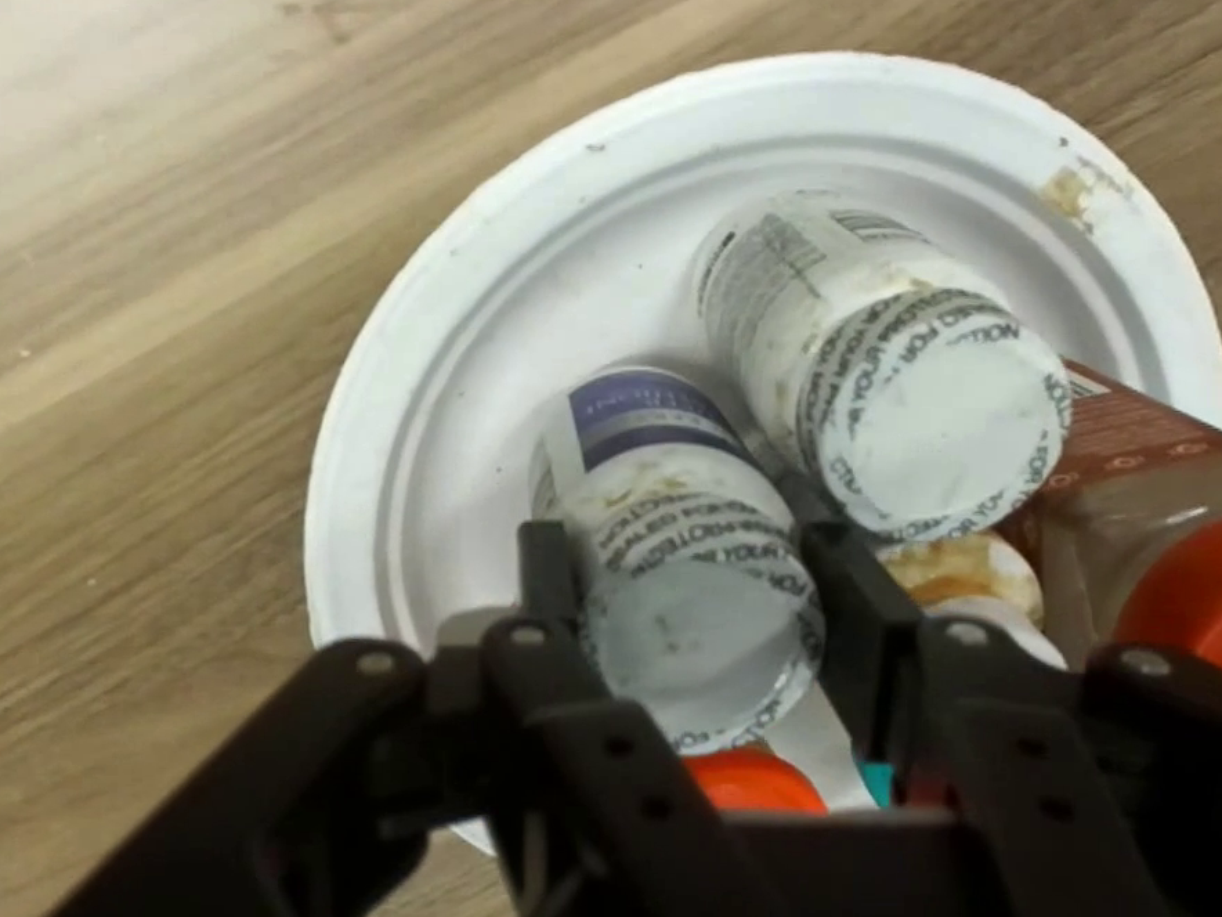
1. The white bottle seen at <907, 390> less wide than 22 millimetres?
No.
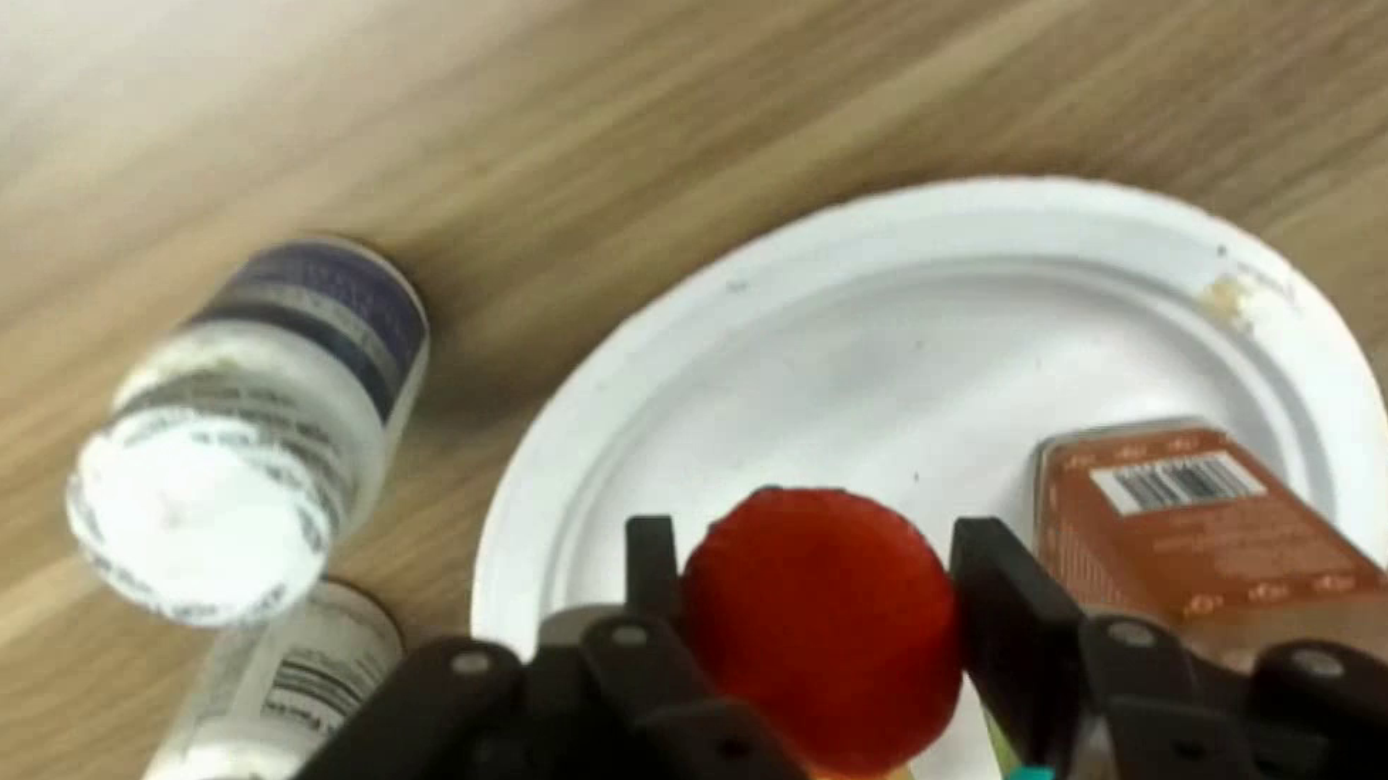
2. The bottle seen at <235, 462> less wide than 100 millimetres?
Yes.
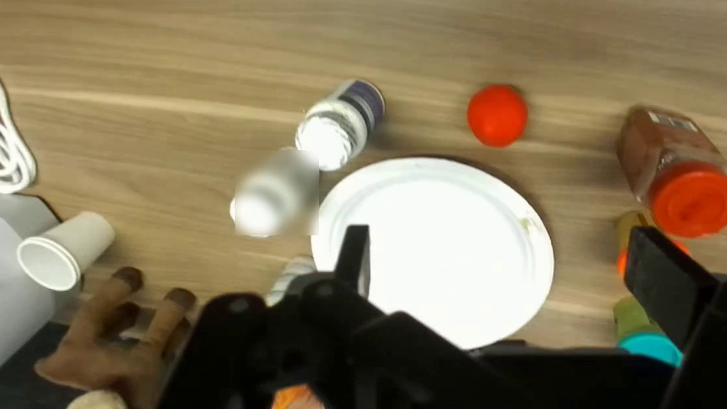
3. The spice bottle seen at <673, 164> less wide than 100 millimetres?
Yes.
